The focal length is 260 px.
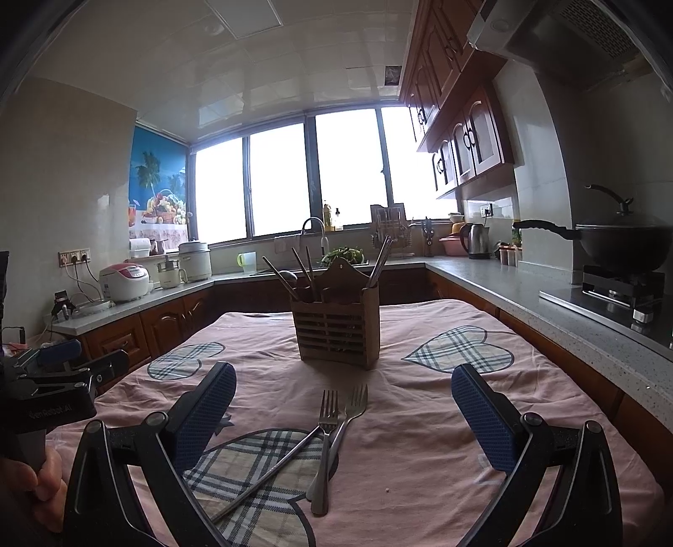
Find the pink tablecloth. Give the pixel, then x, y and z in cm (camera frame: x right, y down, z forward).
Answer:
(421,421), at (9.1, 15.1, 25.9)

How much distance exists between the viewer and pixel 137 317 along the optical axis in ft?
3.109

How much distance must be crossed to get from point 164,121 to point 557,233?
2.751 meters

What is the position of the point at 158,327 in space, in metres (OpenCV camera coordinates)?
(-0.957, 0.202, 1.095)

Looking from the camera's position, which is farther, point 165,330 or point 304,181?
point 304,181

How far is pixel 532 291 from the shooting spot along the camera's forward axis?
559 millimetres

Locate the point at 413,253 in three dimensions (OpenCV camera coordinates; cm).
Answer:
(53.4, -26.2, 186.7)

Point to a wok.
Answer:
(623, 246)

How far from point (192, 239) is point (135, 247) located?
3.038 ft

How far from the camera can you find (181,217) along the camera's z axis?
2.167m

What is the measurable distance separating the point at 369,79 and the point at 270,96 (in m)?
0.831

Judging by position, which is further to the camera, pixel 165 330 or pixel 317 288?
pixel 165 330

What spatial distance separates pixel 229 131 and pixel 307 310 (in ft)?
8.529

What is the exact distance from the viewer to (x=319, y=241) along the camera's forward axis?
2.049 m

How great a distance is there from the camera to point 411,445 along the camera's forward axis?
22.9 centimetres

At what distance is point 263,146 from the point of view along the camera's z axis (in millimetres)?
2197

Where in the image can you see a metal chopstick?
[271, 473]

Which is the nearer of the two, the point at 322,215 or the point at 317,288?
the point at 317,288

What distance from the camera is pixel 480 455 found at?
0.609 feet

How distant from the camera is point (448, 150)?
145.3cm

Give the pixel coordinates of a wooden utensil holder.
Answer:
[337,328]
